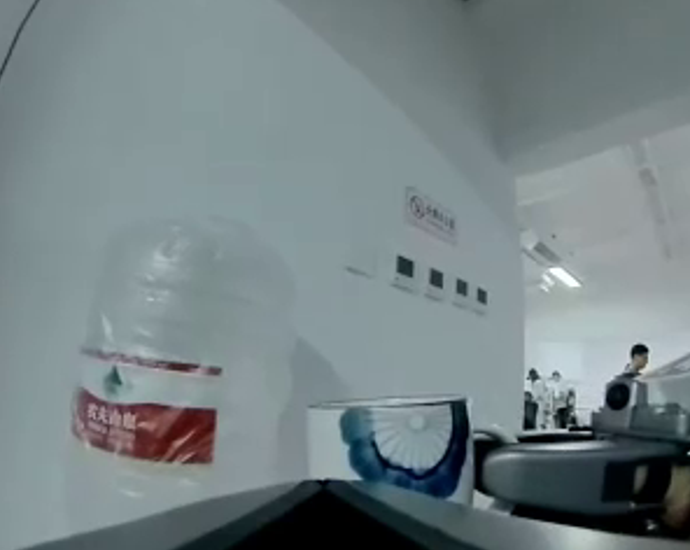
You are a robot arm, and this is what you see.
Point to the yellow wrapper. Not in frame.
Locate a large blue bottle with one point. Not found.
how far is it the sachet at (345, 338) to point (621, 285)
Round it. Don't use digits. Can't see any sachet.
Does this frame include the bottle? Yes.
